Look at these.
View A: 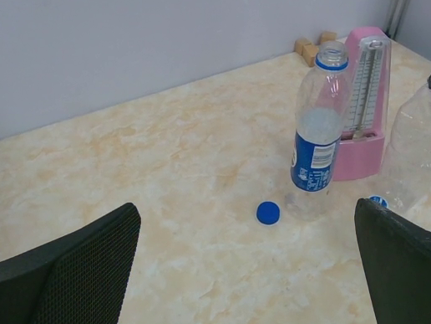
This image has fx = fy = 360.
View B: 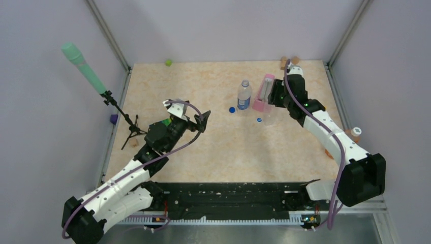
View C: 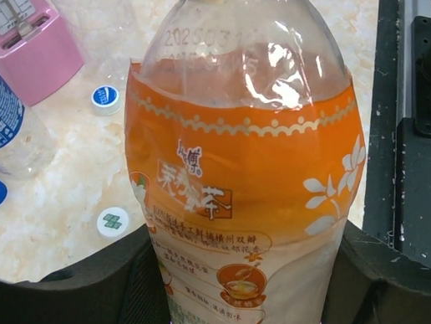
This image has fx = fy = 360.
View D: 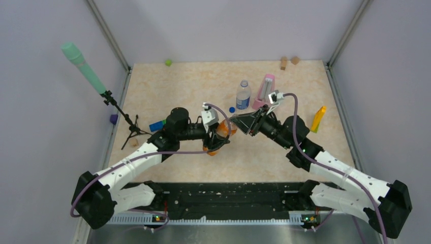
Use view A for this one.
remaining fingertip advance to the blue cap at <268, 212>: 6.8 in
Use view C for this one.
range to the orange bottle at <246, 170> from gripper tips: 3.2 in
